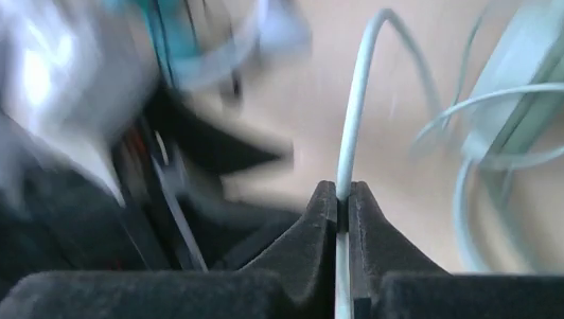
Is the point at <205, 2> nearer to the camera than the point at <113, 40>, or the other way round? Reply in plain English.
For the point at <113, 40> versus the point at <205, 2>, closer to the camera is the point at <113, 40>.
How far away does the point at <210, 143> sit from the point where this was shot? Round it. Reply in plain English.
Judging by eye, the point at <210, 143> is 0.29 meters from the camera.
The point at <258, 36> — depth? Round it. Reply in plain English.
In this image, the depth of the point at <258, 36> is roughly 0.43 meters.
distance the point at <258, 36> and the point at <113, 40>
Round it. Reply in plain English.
The straight-line distance between the point at <258, 36> and the point at <113, 40> is 0.26 meters.
